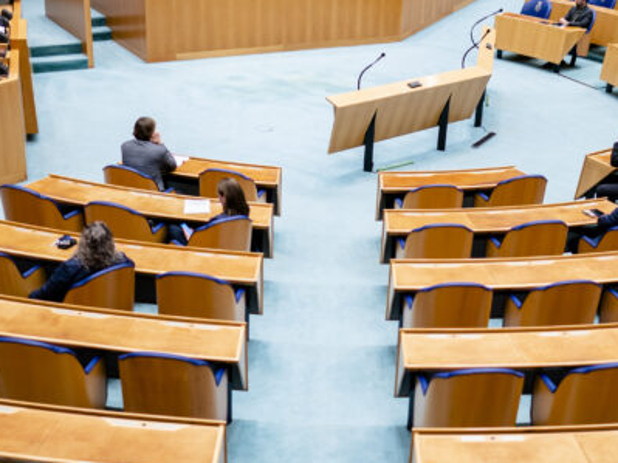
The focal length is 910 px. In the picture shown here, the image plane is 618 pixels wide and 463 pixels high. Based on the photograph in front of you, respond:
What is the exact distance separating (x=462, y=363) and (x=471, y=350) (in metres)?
0.17

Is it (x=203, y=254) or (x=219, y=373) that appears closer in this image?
(x=219, y=373)

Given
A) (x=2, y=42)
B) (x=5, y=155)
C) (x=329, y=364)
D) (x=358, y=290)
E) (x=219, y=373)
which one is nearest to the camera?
(x=219, y=373)

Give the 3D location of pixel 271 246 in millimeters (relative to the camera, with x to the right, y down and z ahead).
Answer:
(-289, 135, 7274)

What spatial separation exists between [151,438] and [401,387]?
149cm

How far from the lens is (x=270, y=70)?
42.4 ft

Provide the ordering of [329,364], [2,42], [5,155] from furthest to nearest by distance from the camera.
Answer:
1. [2,42]
2. [5,155]
3. [329,364]

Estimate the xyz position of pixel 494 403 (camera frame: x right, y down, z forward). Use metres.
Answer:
(0.94, 0.87, 4.50)

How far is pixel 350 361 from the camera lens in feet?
19.1

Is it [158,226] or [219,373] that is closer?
[219,373]

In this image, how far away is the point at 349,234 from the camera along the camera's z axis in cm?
786

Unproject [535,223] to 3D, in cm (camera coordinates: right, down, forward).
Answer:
(164, -5, 657)

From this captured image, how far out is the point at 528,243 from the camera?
259 inches

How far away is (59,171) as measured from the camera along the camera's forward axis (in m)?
9.12

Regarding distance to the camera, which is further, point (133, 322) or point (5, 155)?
point (5, 155)

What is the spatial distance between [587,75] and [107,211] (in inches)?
345

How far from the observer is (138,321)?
16.8ft

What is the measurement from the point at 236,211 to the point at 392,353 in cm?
161

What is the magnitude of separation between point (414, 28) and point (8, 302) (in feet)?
36.3

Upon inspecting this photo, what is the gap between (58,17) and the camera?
45.4 ft

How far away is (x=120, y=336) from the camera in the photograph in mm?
4901

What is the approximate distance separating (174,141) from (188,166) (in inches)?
77.3

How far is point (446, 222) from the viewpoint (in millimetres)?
6679
